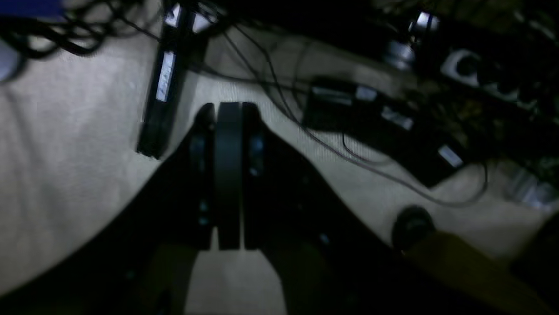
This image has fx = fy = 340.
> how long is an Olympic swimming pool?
An Olympic swimming pool is 50 metres long.
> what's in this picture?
A dim, blurry wrist-camera view of a dark gripper over a pale surface, with black cables and several dark objects, some with pale labels, around it.
> Which is closest to the camera between the spot at (130, 161) and the spot at (248, 290)? Reply in plain English.
The spot at (130, 161) sits closer.
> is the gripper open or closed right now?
It looks closed, with the two dark fingers together or almost touching in the middle.
> Can you tell me which is farther away, the point at pixel (482, 69) or the spot at (0, 225)? Reply in plain English.
The spot at (0, 225), I'd say.
> Nearer to camera: the spot at (42, 79), or the spot at (52, 246)? Reply in plain English.
I'd say the spot at (42, 79).
